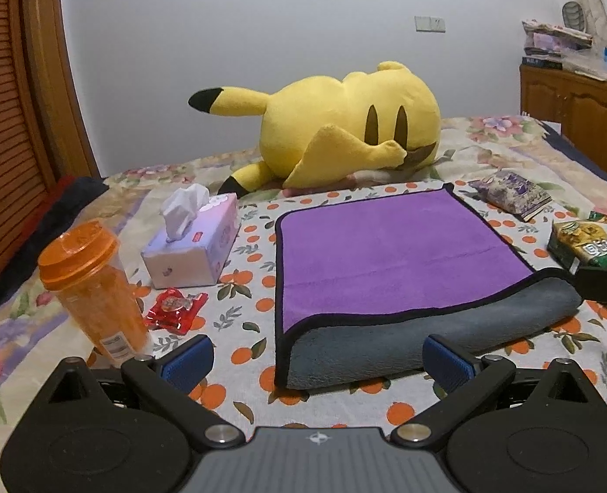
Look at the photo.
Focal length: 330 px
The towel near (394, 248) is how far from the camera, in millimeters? ~390 mm.
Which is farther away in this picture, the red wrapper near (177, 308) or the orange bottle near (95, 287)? The red wrapper.
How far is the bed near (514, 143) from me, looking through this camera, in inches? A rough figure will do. ~31 in.
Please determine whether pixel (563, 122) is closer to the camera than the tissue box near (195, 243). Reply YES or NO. NO.
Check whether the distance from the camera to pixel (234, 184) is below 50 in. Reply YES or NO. YES.
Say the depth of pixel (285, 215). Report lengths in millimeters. ~511 mm.
